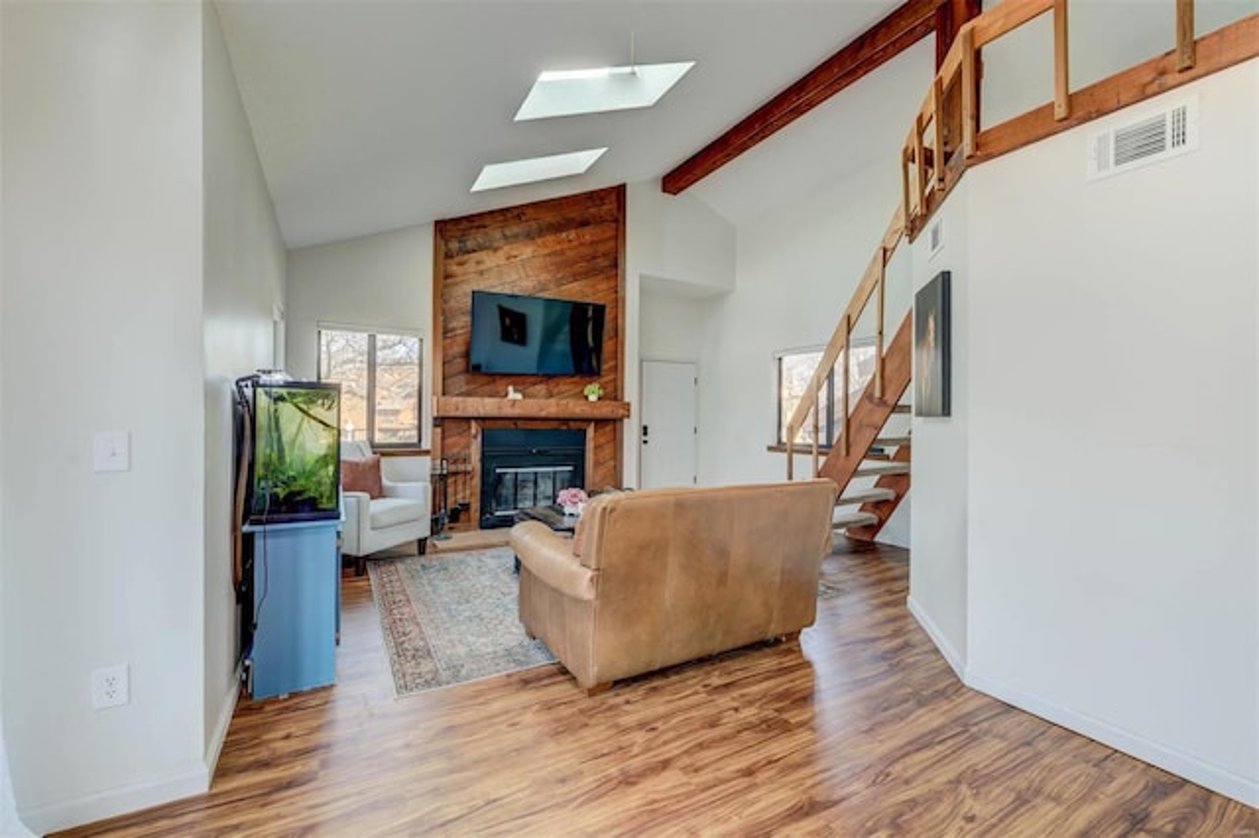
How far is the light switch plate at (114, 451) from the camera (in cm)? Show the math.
Opposite edges: (112, 430), (112, 472)
Physical size ≈ 12.2 cm
Size in pixels = 472 − 430 = 42 px
Focal length ≈ 580 px
Depth = focal length × physical size ÷ size in pixels = 580 × 12.2 ÷ 42 = 168.5 cm
